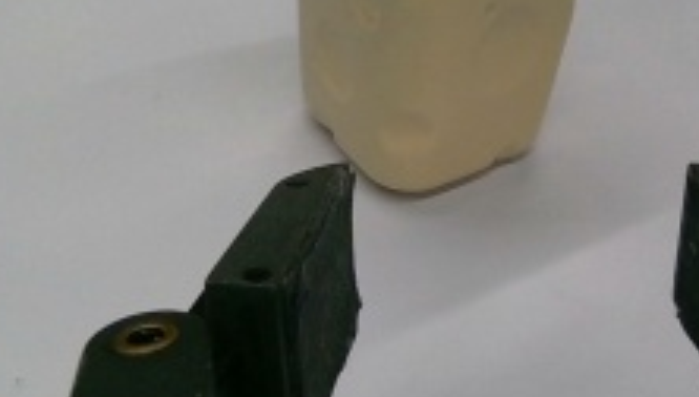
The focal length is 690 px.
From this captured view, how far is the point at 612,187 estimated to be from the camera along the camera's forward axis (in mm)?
273

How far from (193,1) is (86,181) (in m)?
0.14

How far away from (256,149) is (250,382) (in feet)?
0.69

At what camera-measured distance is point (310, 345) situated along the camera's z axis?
0.08 meters

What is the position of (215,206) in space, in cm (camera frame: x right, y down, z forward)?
(-4.7, 0.3, 26.3)

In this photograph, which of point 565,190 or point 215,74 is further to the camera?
point 215,74

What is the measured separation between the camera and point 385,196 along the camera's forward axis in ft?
0.88

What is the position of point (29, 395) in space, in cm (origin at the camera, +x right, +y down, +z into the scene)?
(-8.8, 5.5, 20.8)

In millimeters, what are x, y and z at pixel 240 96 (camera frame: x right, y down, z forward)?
(-46, -45, 313)

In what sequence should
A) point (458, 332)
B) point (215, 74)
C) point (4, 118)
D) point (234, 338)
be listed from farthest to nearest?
1. point (215, 74)
2. point (4, 118)
3. point (458, 332)
4. point (234, 338)

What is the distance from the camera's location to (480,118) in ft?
0.80

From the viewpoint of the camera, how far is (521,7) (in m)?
0.22

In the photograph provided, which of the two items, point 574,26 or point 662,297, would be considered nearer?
point 662,297

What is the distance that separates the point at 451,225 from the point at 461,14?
8.3 cm

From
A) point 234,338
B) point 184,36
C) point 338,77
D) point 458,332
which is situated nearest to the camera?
point 234,338

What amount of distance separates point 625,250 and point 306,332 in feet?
0.65

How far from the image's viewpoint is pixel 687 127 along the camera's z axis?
0.999 feet

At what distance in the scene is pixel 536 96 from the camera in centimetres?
25.4

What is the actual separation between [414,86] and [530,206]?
0.07 m

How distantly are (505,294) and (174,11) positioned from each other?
228 mm

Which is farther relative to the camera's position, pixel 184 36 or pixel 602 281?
pixel 184 36

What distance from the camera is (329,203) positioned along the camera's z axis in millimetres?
98

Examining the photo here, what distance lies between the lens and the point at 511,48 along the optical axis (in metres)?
0.23
